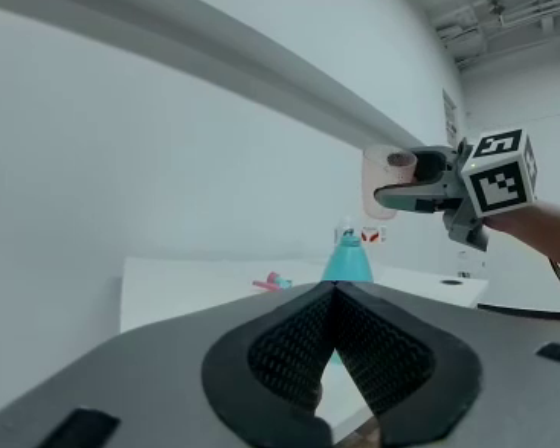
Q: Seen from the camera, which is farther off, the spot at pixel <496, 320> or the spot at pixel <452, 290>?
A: The spot at pixel <452, 290>
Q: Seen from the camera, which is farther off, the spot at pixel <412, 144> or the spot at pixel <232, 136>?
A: The spot at pixel <412, 144>
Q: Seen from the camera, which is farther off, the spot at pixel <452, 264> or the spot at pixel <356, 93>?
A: The spot at pixel <452, 264>
